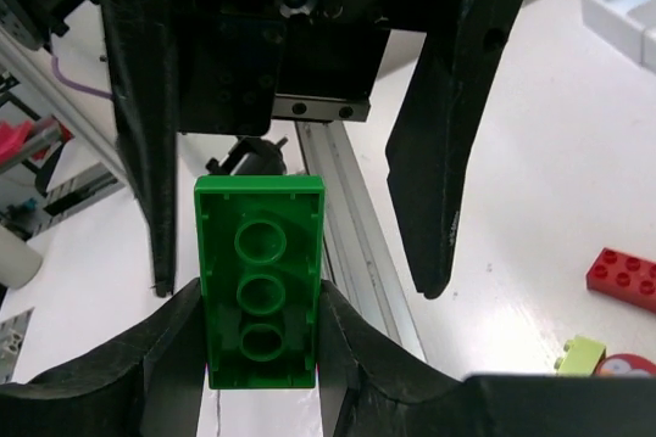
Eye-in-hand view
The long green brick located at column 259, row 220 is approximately 3.1 cm in width.
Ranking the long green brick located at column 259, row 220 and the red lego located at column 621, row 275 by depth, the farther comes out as the red lego.
